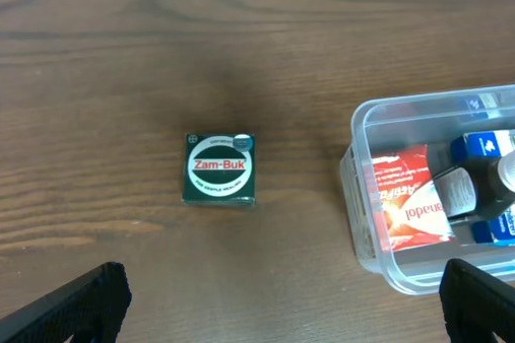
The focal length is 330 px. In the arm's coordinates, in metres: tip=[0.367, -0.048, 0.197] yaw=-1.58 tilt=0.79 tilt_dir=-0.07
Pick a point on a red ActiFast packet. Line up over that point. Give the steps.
Red ActiFast packet: pixel (414, 220)
Going straight down, the gripper lands at: (260, 275)
Offset right in the image: about 0.124 m
Offset up in the image: about 0.043 m
Image right, in the arm's axes = (cos(yaw), sin(yaw)) = (cos(-1.58), sin(-1.58)) = (-0.009, -1.000)
Image up, in the arm's axes = (-sin(yaw), cos(yaw)) = (1.000, -0.009)
Move = offset right * image right + offset up * image up = 0.124 * (-0.009, -1.000) + 0.043 * (1.000, -0.009) = (0.042, -0.124) m
Target = tip + move = (0.367, -0.048) + (0.042, -0.124) = (0.409, -0.172) m
Distance to move = sqrt(0.042^2 + (-0.124)^2) = 0.131 m
Lined up already (within 0.02 m)? 0.131 >= 0.02, so no
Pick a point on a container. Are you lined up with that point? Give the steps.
Container: pixel (397, 123)
Going straight down, the gripper lands at: (260, 275)
Offset right in the image: about 0.107 m
Offset up in the image: about 0.117 m
Image right, in the arm's axes = (cos(yaw), sin(yaw)) = (cos(-1.58), sin(-1.58)) = (-0.009, -1.000)
Image up, in the arm's axes = (-sin(yaw), cos(yaw)) = (1.000, -0.009)
Move = offset right * image right + offset up * image up = 0.107 * (-0.009, -1.000) + 0.117 * (1.000, -0.009) = (0.116, -0.108) m
Target = tip + move = (0.367, -0.048) + (0.116, -0.108) = (0.483, -0.156) m
Distance to move = sqrt(0.116^2 + (-0.108)^2) = 0.158 m
Lined up (within 0.02 m)? 0.158 >= 0.02, so no
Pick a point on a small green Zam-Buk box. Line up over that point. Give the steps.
Small green Zam-Buk box: pixel (218, 166)
Going straight down, the gripper lands at: (260, 275)
Offset right in the image: about -0.039 m
Offset up in the image: about 0.090 m
Image right, in the arm's axes = (cos(yaw), sin(yaw)) = (cos(-1.58), sin(-1.58)) = (-0.009, -1.000)
Image up, in the arm's axes = (-sin(yaw), cos(yaw)) = (1.000, -0.009)
Move = offset right * image right + offset up * image up = -0.039 * (-0.009, -1.000) + 0.090 * (1.000, -0.009) = (0.090, 0.038) m
Target = tip + move = (0.367, -0.048) + (0.090, 0.038) = (0.457, -0.010) m
Distance to move = sqrt(0.090^2 + 0.038^2) = 0.098 m
Lined up already (within 0.02 m)? 0.098 >= 0.02, so no
